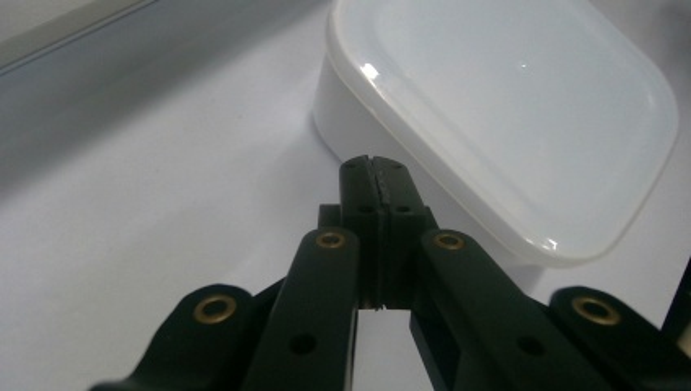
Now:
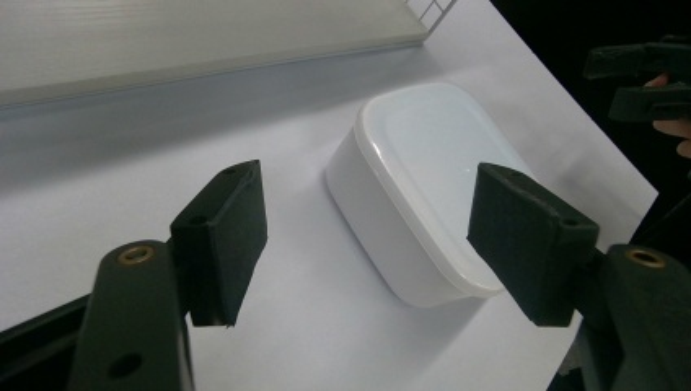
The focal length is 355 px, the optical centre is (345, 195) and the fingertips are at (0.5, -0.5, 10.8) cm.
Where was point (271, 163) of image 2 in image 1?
[238, 121]
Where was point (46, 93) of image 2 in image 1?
out of view
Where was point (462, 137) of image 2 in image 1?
[504, 13]
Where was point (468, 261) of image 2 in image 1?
[540, 217]
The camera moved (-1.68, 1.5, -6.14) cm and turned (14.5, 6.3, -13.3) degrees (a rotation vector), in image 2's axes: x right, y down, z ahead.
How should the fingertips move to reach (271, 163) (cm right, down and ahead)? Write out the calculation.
Same point in image 1: (238, 121)
Lens distortion: small
With the camera's turn undone = (238, 121) rotated by (-14.5, -6.3, 13.3) degrees = (208, 183)
Shift in x = 208 − 271 = -63 px
Pixels from centre = 208 − 345 = -137 px
Depth = (focal length × move right − pixels from centre × move ahead) / shift = (355 × (-1.68) − (-137) × (-6.14)) / (-63) = (-596.4 − 841.18) / (-63) = -1437.58 / (-63) = 22.8 cm
Right of the camera = (x − centre x) × depth / focal length = (271 − 345) × 22.8 / 355 = -4.8 cm
Down from the camera = (y − centre y) × depth / focal length = (163 − 195) × 22.8 / 355 = -2.1 cm
From the fingertips = (right, down, depth) − fingertips = (-4.8, -2.1, 22.8) − (0.5, -0.5, 10.8) = (-5.3, -1.6, 12.0) cm
Is that point where the fingertips would close? no
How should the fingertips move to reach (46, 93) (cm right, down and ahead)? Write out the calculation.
Same point in image 1: out of view, so can't triangulate
Depth ≈ 17.3 cm
Right of the camera ≈ -14.8 cm
Down from the camera ≈ -5.0 cm
From the fingertips = (right, down, depth) − fingertips = (-14.8, -5.0, 17.3) − (0.5, -0.5, 10.8) = (-15.3, -4.5, 6.5) cm
Is that point where the fingertips would close? no
